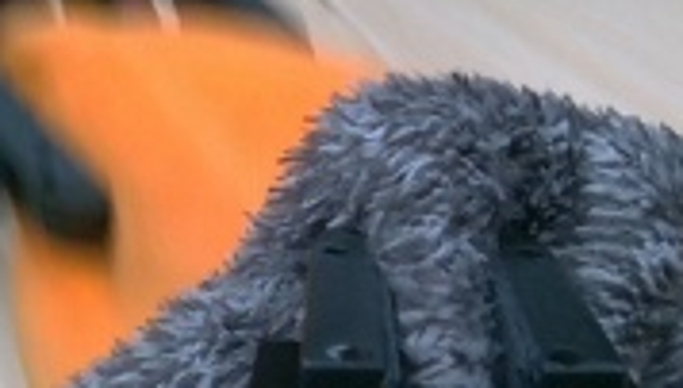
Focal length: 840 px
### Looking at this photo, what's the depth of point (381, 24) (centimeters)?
40.4 cm

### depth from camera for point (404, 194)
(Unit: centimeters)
10.0 cm

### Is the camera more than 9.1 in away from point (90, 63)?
No

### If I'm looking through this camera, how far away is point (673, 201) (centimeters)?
9.6 cm

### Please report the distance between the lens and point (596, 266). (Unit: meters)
0.096 m

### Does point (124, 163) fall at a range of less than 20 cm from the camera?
Yes

